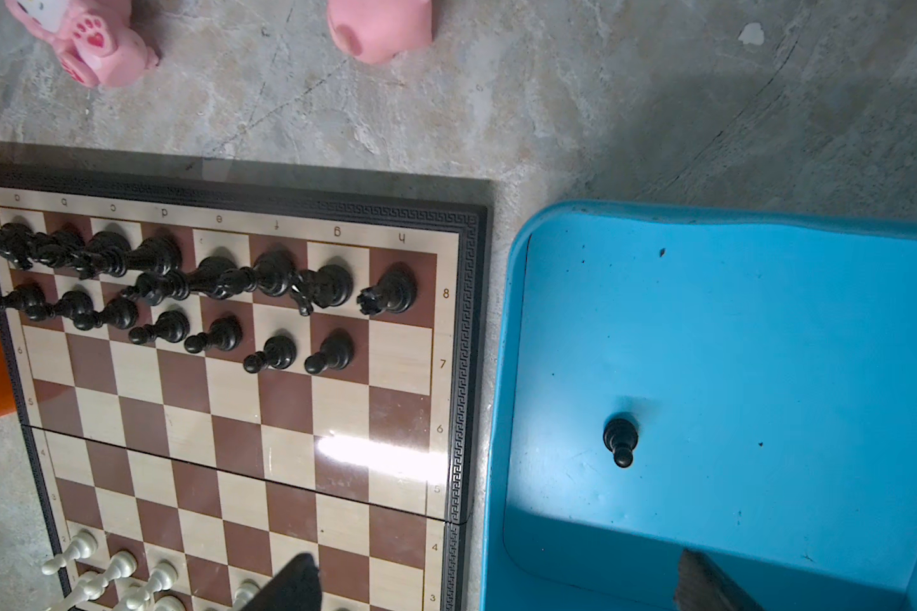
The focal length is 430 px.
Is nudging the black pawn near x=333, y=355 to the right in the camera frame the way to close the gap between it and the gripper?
Yes.

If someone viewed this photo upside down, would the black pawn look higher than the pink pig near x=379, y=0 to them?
Yes.

